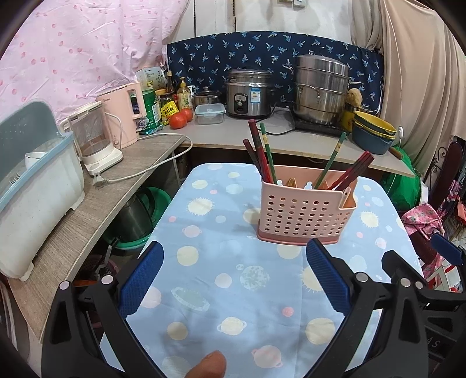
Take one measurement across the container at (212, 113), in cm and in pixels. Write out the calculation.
True span ≈ 13.7 cm
Edges: (195, 115), (225, 113)
Apparent span = √((225 − 195)² + (115 − 113)²) = 30 px
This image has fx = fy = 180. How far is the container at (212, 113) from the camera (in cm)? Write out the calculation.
Distance = focal length × true span / apparent span = 180 × 13.7 / 30 = 82.2 cm
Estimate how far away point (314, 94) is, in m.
0.638
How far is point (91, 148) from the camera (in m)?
0.486
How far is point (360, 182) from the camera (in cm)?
50.6
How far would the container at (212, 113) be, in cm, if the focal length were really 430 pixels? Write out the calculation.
Distance = focal length × true span / apparent span = 430 × 13.7 / 30 = 196.4 cm
